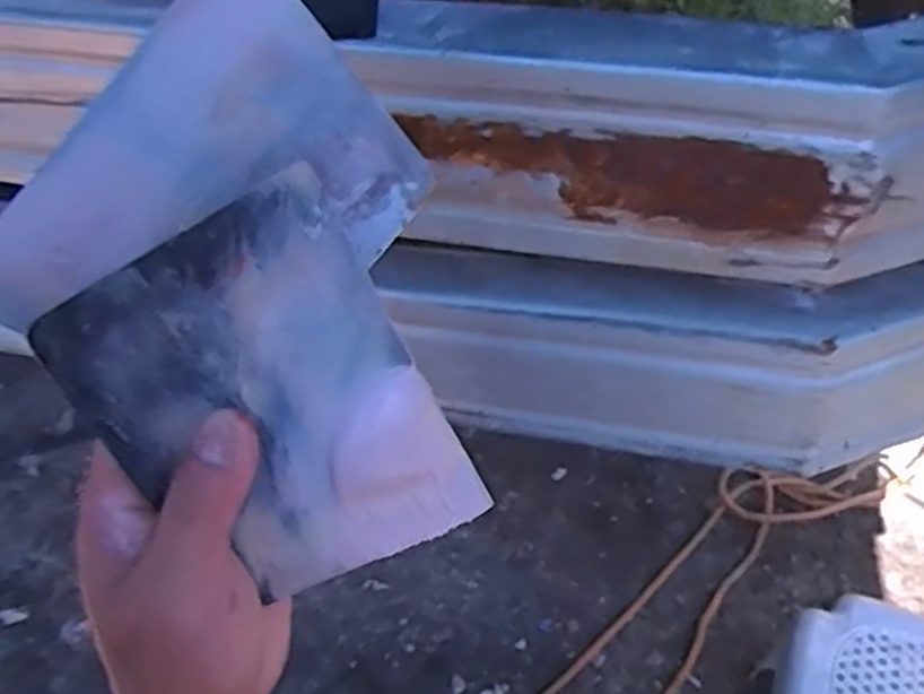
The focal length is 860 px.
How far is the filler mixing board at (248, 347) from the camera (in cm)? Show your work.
Edge pixels: (166, 241), (347, 572)
Actual size ≈ 12.4 cm
Size in the image = √((347 - 166)² + (572 - 241)²) = 377 px
Distance from the camera = focal length × actual size / size in the image = 860 × 12.4 / 377 = 28.3 cm
